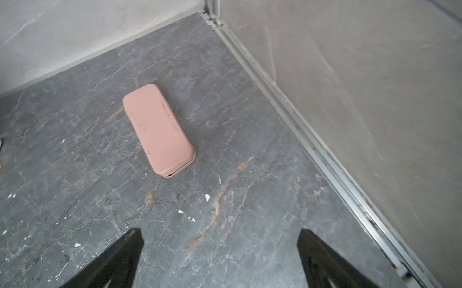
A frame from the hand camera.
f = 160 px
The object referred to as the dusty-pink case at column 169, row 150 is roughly 16.7cm long.
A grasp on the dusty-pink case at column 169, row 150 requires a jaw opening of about 6.8cm.
